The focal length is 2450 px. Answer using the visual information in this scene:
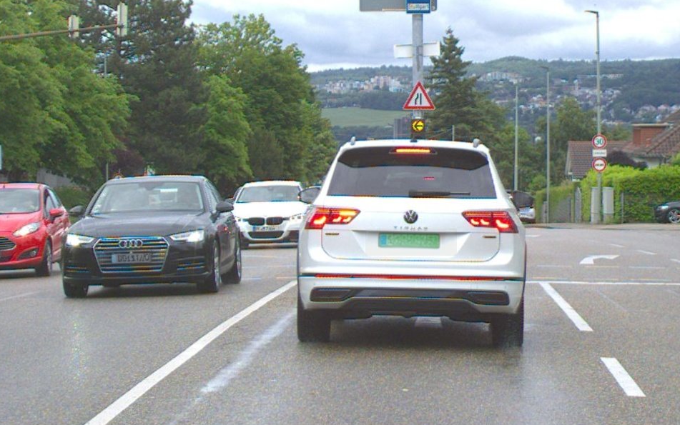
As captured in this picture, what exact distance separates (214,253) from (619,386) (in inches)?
506

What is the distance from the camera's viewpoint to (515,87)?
6302 cm

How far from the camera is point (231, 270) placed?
94.6ft

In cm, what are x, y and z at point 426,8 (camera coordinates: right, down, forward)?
(221, -519, 6259)

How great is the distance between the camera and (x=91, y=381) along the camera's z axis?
55.3 feet

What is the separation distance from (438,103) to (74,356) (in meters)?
44.5

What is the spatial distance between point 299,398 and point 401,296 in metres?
3.22

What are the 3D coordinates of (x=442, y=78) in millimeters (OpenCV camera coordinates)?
(2613, -3421, 62648)

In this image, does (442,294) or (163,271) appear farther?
(163,271)

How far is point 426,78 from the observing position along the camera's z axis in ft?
206

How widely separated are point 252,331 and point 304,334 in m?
0.46

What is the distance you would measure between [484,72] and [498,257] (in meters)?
44.6

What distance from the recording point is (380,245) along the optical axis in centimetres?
1871

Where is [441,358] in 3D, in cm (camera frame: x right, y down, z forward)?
(76, 109, 1833)

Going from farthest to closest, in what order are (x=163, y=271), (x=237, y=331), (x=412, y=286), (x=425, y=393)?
(x=163, y=271) → (x=237, y=331) → (x=412, y=286) → (x=425, y=393)

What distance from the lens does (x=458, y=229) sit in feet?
61.2

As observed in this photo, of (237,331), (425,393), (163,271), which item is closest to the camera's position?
(425,393)

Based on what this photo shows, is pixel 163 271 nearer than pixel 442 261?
No

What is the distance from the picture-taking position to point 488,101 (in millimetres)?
62842

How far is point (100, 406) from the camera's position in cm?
1539

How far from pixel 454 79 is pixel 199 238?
114 feet

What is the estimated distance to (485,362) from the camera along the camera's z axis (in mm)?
18242
